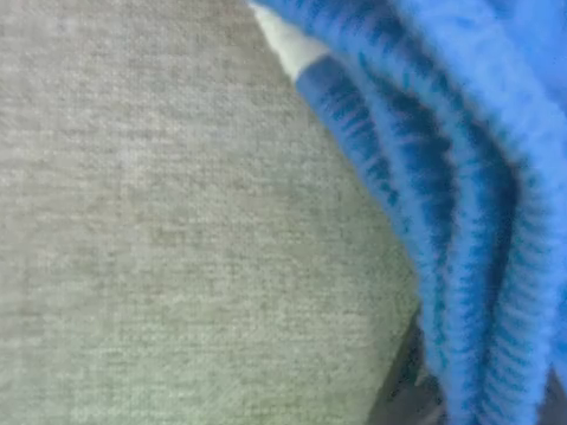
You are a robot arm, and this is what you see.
Tell me the distance from the viewpoint to the surface at (13, 243). Measure in cm. Roughly is fine. Say it as you would aloud.
ten centimetres
How far is the surface at (174, 333) from me, looking through this camera (cm)? Roughly is fine. Say it as you would aloud.
ten centimetres
Which lies at a shorter distance from the camera: the surface at (481, 49) or the surface at (295, 277)?
the surface at (481, 49)
